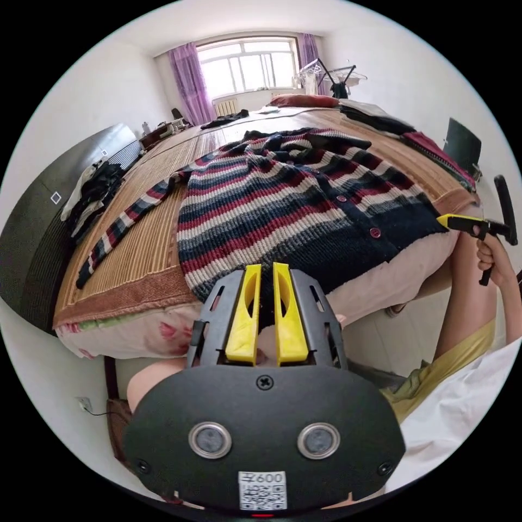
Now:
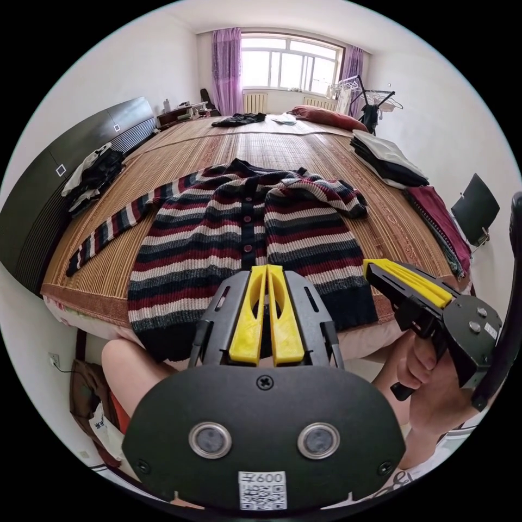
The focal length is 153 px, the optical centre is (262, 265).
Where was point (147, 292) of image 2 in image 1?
[205, 242]
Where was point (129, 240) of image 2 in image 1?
[157, 216]
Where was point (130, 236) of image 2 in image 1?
[158, 212]
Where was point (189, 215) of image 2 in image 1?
[227, 174]
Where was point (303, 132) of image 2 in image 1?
[292, 113]
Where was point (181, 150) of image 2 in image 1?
[183, 148]
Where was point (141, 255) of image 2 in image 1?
[185, 215]
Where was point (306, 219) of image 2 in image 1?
[344, 158]
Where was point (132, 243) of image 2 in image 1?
[163, 215]
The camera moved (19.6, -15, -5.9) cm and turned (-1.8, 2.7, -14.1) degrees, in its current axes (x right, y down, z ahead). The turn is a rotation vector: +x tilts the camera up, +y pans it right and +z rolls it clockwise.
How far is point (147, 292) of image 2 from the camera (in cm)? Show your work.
In image 1: (205, 242)
Lens distortion: too large to triangulate
Estimated depth ~ 33.3 cm
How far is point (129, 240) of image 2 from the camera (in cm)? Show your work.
In image 1: (157, 216)
Lens distortion: too large to triangulate
Estimated depth ~ 43.9 cm
